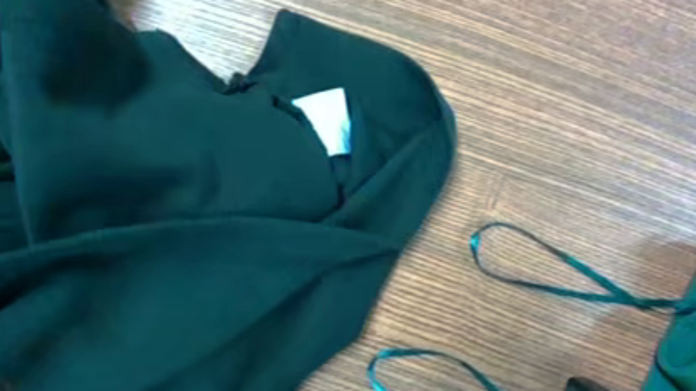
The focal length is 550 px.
Of pixel (145,259) and pixel (482,85), the more distant from the viewpoint is pixel (482,85).
Measured from the camera, the black garment seen at (92,245) is 16.2 centimeters away.
The distance between the lens and pixel (684,73) is 30.0 centimeters.
The distance from pixel (145,259) to the black garment seen at (92,245) is 2.2 centimeters.
Along the optical axis, pixel (300,130) lies beyond pixel (164,272) by 3.3 centimeters.
The depth of pixel (279,347) is 23.3 centimeters.
Pixel (470,344) appears at a camera distance of 26.2 centimeters.
